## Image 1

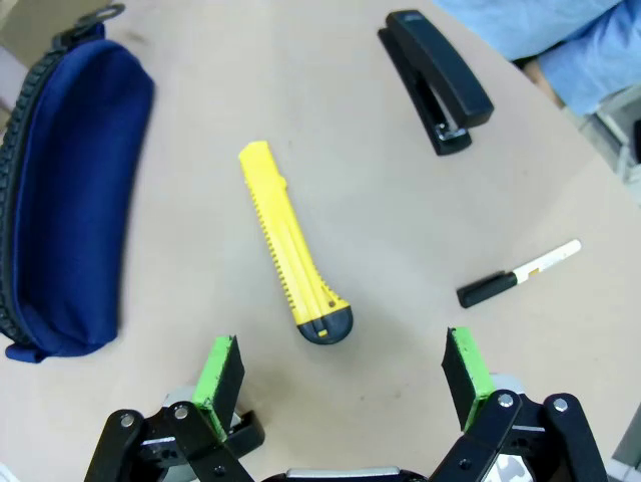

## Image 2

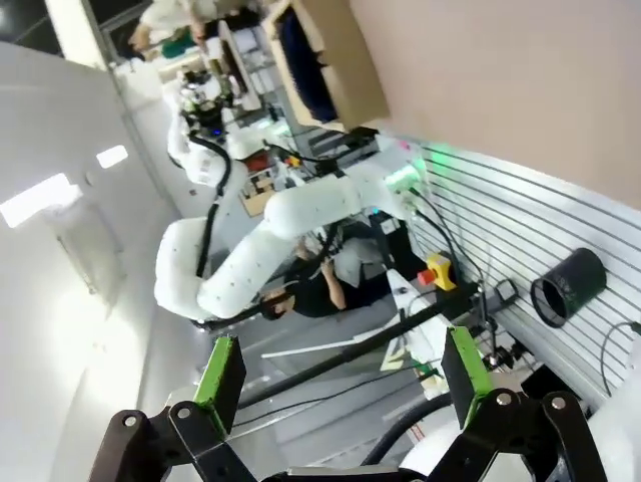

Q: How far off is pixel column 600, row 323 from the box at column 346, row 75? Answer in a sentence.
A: The box at column 346, row 75 and pixel column 600, row 323 are 22.0 inches apart.
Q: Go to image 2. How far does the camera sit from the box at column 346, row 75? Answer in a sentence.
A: The box at column 346, row 75 is at a depth of 20.4 inches.
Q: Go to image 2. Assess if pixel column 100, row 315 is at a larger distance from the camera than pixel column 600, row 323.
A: Yes.
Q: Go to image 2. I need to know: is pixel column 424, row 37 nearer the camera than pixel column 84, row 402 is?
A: Yes.
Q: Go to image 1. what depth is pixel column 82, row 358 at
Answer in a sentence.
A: Pixel column 82, row 358 is at a depth of 8.7 inches.
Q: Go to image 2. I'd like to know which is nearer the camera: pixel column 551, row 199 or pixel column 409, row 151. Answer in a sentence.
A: Between pixel column 551, row 199 and pixel column 409, row 151, the lens is nearest to pixel column 551, row 199.
